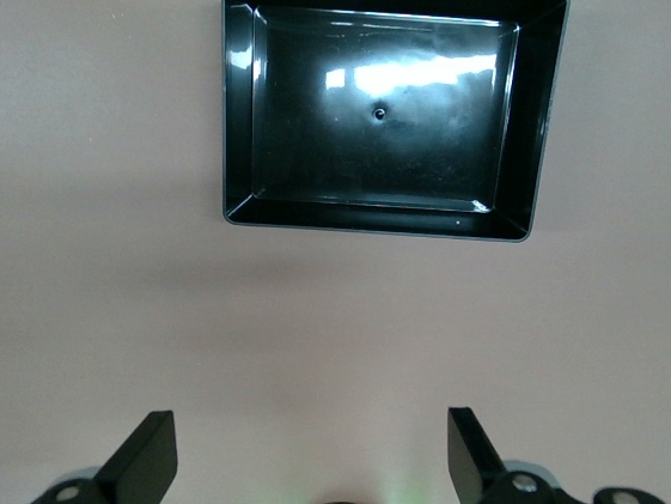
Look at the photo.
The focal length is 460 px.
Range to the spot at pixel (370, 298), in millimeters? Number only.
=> 612
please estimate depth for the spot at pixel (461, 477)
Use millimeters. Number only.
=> 133
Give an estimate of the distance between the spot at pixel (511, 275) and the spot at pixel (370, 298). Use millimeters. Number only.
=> 185
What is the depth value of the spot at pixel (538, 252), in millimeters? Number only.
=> 585
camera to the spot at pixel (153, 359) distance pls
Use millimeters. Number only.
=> 651
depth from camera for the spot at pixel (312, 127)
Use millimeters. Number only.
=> 553
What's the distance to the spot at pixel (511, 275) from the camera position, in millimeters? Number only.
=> 595
